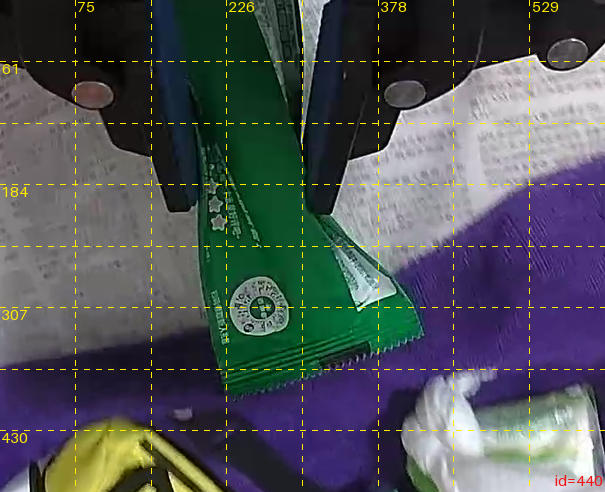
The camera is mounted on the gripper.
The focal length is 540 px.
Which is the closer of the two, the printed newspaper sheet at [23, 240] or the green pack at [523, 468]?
The green pack.
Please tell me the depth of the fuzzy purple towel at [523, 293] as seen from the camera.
~15.5 cm.
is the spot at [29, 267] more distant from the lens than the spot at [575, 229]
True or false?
True.
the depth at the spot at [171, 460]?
~21.5 cm.
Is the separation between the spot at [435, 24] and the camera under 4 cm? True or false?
False.
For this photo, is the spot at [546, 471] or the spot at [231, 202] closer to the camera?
The spot at [231, 202].
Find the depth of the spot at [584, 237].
~15.7 cm.
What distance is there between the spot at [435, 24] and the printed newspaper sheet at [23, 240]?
~18.5 cm.
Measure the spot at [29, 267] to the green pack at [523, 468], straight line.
~20.0 cm.
